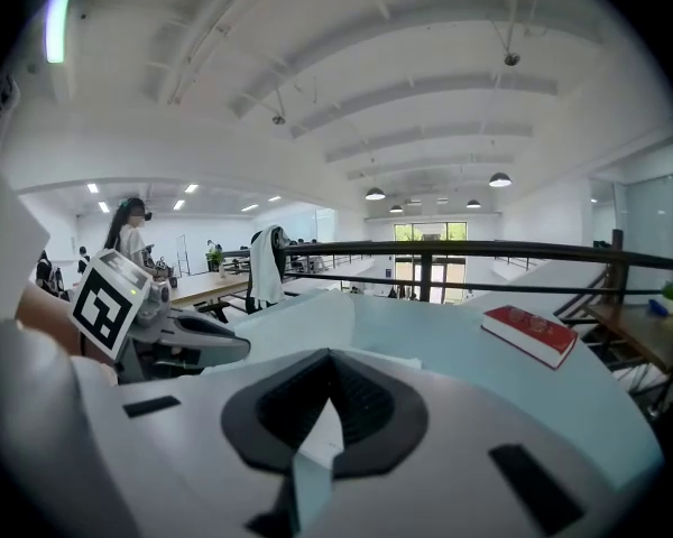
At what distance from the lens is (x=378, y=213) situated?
20.425ft

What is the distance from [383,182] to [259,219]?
4.747 metres

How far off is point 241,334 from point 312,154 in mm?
4954

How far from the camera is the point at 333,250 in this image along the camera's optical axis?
108.5 centimetres

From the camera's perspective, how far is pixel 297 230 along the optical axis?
5686 millimetres

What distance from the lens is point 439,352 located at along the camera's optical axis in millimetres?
373

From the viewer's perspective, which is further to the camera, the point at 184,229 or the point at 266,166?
the point at 184,229

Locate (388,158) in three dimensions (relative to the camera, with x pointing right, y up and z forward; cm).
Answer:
(150.8, 320.1, 429.2)

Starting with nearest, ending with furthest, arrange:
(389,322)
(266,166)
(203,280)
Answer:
(389,322), (203,280), (266,166)

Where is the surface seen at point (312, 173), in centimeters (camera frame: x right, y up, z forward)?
(-63.0, 250.4, 406.3)

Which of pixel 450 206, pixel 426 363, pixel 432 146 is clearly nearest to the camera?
pixel 426 363

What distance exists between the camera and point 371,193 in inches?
152.02

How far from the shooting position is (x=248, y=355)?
19.2 centimetres

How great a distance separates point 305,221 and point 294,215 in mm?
506

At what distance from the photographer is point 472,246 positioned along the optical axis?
694 millimetres

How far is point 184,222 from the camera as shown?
4.440 m

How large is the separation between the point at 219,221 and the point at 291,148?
3.948 m

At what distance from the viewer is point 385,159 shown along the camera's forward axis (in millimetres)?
4366

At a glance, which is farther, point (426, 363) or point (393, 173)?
point (393, 173)

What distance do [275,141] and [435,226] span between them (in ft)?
18.452

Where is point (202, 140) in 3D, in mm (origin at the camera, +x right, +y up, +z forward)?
(-2198, 2105, 1937)

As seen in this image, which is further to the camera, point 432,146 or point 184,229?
point 184,229

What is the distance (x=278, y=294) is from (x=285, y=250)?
10.33 inches
